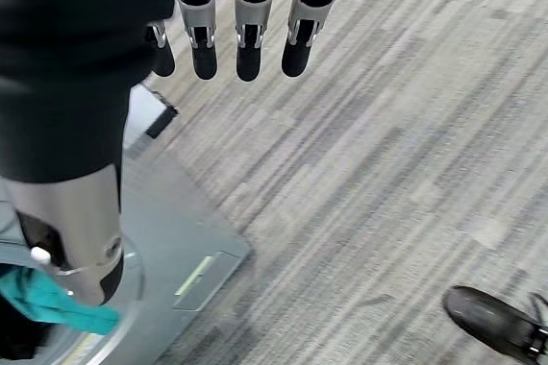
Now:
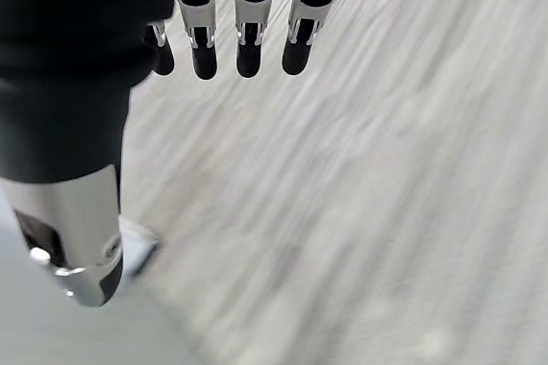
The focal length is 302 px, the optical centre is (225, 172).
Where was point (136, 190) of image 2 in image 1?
hidden
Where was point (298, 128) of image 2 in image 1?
[363, 2]
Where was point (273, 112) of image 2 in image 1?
out of view
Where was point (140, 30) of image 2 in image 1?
on the gripper
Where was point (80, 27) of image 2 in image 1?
on the gripper
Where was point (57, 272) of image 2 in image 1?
on the gripper
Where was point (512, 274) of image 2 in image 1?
out of view
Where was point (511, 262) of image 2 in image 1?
out of view
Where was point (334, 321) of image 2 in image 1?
[362, 206]
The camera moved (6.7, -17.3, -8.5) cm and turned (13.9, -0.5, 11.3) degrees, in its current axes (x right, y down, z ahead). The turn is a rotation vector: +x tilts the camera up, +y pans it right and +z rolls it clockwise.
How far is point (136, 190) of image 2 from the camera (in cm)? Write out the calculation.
Same point in image 1: hidden, so can't triangulate
Depth ≈ 137.5 cm
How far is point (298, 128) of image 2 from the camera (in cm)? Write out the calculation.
Same point in image 1: (363, 2)
Lens distortion: small
With the camera's turn undone = (363, 2) rotated by (-13.9, 0.5, -11.3) degrees = (326, 67)
Disparity in y = 67 − 128 = -61 px
Pixels from centre = 67 − 172 = -105 px
Depth = (focal length × move down − pixels from centre × move ahead) ÷ disparity = (302 × (-17.3) − (-105) × (-8.5)) ÷ (-61) = (-5224.6 − 892.5) ÷ (-61) = -6117.1 ÷ (-61) = 100.3 cm
